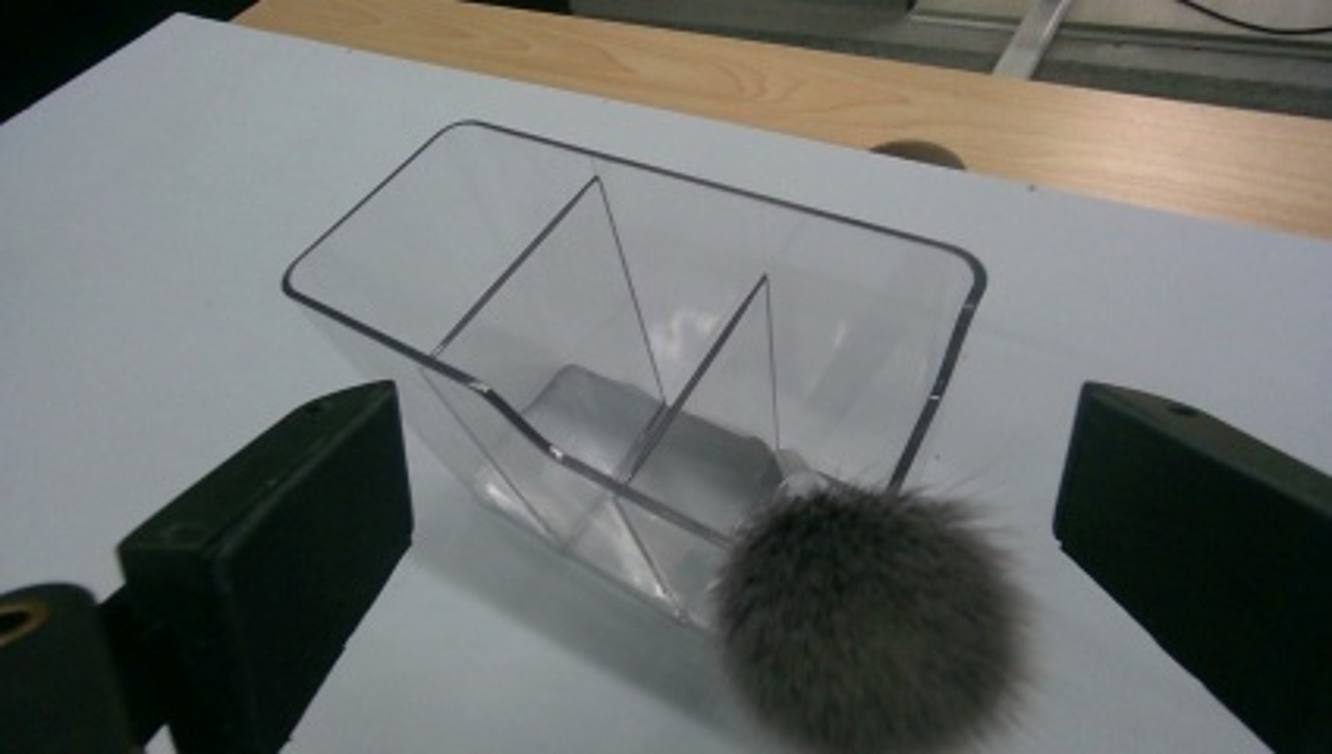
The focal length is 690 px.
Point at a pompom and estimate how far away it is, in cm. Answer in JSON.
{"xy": [871, 617], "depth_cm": 5.8}
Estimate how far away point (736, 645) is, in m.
0.06
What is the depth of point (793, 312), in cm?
15.7
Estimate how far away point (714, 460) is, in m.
0.21
